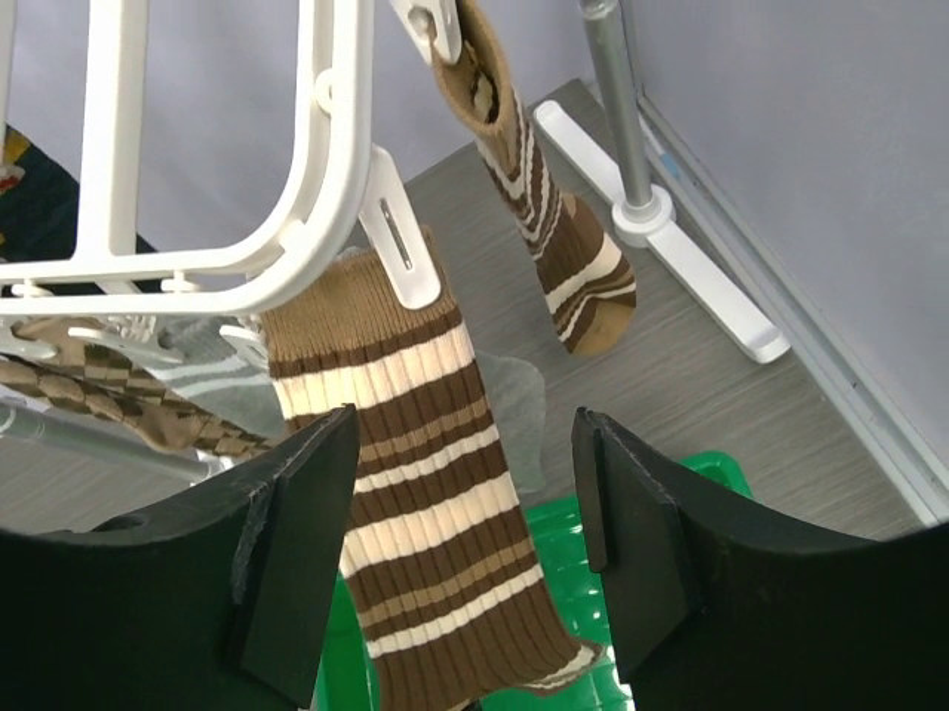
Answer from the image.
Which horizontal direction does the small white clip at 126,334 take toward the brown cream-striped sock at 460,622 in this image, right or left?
Right.
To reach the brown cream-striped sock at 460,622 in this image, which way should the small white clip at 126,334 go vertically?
Down.
